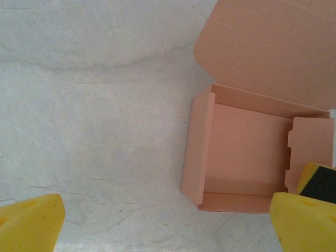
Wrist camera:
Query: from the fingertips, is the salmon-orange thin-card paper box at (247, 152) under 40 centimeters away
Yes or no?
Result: yes
